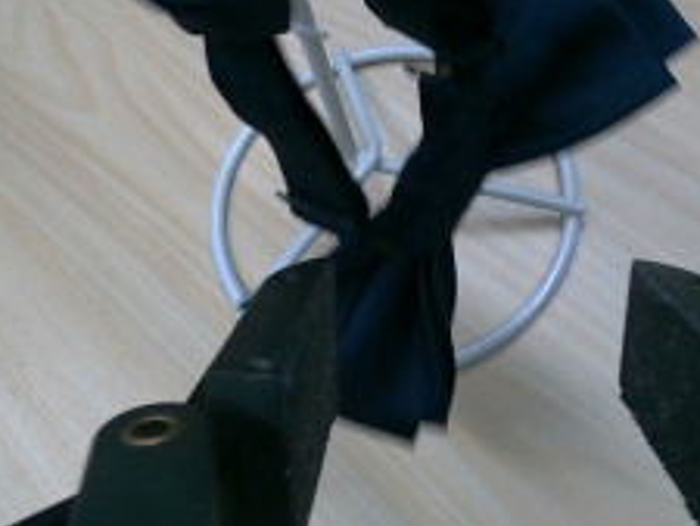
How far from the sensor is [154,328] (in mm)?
254

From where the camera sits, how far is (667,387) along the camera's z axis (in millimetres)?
84

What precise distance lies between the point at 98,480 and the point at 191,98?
25.0cm

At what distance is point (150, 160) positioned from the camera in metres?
0.285

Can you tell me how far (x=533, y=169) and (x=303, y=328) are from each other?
0.186 meters

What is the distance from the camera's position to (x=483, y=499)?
207 millimetres

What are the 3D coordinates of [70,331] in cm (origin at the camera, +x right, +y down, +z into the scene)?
(-10.2, 2.5, 26.1)

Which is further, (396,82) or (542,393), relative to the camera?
(396,82)

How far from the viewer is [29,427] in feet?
0.816

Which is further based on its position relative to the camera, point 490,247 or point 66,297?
point 66,297

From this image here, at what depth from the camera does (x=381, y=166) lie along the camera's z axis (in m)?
0.263

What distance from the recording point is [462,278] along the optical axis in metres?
0.236

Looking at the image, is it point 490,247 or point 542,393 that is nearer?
point 542,393

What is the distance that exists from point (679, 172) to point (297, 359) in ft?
0.681

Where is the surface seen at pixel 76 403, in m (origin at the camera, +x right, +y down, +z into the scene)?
(-0.095, 0.049, 0.249)

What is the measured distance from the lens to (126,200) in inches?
11.01

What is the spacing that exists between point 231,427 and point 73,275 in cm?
21.8

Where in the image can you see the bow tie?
[511, 38]
